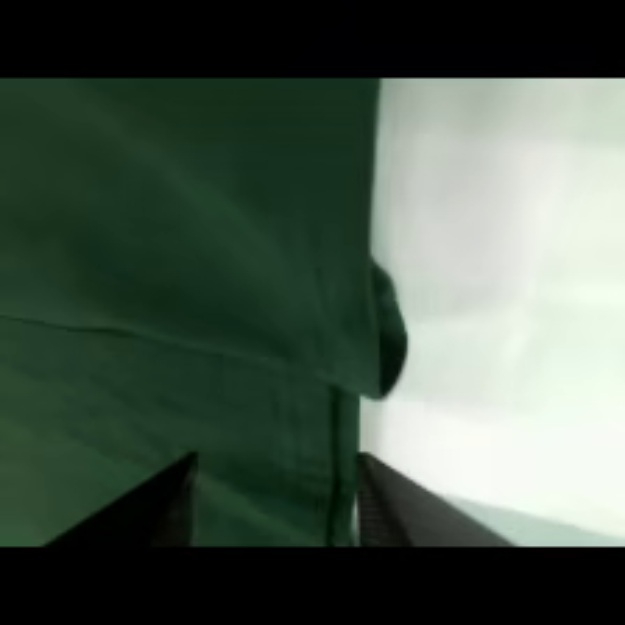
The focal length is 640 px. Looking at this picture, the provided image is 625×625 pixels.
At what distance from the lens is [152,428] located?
280 mm

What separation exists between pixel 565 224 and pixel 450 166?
0.032m

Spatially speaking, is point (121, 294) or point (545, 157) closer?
point (545, 157)

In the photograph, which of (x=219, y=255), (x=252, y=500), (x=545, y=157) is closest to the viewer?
(x=545, y=157)

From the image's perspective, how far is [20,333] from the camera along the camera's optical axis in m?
0.275

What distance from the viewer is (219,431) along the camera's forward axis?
0.863 feet

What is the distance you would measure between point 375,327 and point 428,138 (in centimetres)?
6.2

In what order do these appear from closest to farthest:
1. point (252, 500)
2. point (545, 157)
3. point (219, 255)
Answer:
point (545, 157), point (219, 255), point (252, 500)

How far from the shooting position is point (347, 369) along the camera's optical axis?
21.5cm

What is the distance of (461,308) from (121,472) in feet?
0.641

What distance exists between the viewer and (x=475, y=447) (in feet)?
0.704

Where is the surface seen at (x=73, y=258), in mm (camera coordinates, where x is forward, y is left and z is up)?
(236, 73, 33)

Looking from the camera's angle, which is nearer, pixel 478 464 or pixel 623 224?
pixel 623 224

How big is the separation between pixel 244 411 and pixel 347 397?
4.6cm

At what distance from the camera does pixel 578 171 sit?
150 mm

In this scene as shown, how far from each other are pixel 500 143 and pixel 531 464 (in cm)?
10.8

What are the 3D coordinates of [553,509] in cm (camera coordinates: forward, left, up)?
(21.7, -9.5, -5.5)

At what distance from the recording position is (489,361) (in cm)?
19.2

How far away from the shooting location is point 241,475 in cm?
27.6

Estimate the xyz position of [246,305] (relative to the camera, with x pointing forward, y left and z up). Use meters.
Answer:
(0.217, 0.008, 0.014)

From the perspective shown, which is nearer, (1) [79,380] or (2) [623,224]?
(2) [623,224]

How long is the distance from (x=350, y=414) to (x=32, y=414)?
166mm

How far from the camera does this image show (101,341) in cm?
25.8
